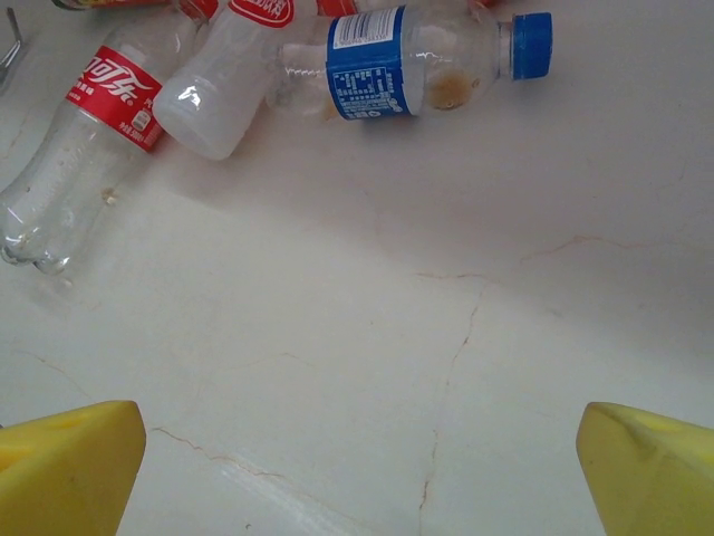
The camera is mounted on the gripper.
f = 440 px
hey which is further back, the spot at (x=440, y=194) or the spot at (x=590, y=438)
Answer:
spot at (x=440, y=194)
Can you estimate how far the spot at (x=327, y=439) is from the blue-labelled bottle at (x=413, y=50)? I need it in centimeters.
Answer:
20.6
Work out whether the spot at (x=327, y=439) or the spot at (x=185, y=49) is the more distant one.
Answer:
spot at (x=185, y=49)
